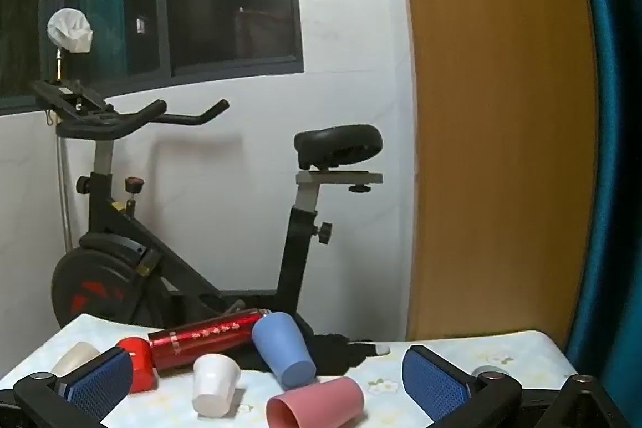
distance camera to the red bottle near (181,346) = 577mm
the small white cup near (218,373) physical width = 53mm
camera proximity the small white cup near (218,373) vs the pink cup near (301,416) = the pink cup
measured distance the pink cup near (301,416) to the red bottle near (181,346) = 238mm
